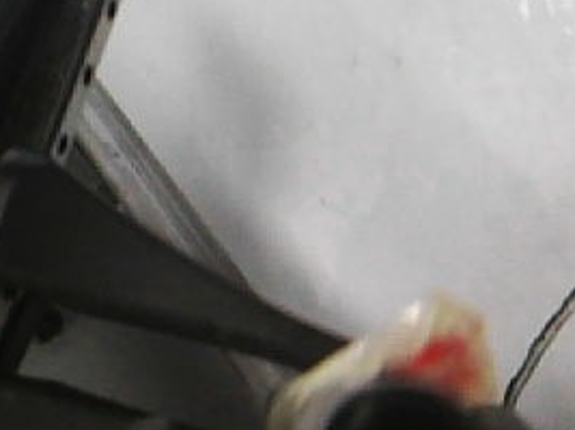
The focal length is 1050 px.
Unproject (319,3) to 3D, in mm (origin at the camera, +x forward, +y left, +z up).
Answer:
(280, -9, 57)

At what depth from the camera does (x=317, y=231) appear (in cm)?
27.9

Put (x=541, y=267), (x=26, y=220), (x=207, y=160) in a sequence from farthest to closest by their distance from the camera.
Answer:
(x=207, y=160), (x=541, y=267), (x=26, y=220)

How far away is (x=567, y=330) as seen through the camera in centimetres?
22.2

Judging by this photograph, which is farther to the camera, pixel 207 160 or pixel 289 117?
pixel 207 160

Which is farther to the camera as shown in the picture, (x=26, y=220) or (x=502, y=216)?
(x=502, y=216)

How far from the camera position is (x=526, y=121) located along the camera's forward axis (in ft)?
0.756

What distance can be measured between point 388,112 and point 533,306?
62mm

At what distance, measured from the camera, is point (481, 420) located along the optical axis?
107 mm

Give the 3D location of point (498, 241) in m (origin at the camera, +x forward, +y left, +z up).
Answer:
(0.236, -0.048, -0.006)

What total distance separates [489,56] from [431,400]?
14.6 cm

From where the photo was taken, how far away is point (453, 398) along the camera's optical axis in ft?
0.360

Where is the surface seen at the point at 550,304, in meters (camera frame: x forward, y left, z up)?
(0.225, -0.057, -0.019)

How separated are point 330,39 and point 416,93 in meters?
0.035

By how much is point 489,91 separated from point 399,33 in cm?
3.3

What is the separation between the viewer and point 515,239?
232mm

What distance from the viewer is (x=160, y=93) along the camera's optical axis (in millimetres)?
333

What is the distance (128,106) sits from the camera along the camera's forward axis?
345 mm

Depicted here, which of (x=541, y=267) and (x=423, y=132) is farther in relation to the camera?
(x=423, y=132)

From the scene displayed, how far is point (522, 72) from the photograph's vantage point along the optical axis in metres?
0.231

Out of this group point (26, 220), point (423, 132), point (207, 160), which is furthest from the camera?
point (207, 160)

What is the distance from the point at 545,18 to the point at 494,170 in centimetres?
3.6
